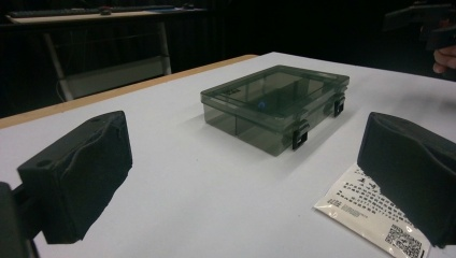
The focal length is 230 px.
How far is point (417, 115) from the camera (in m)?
0.36
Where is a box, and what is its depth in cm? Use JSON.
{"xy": [284, 115], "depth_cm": 25.2}
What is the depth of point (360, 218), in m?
0.19
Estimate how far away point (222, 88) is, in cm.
34.9
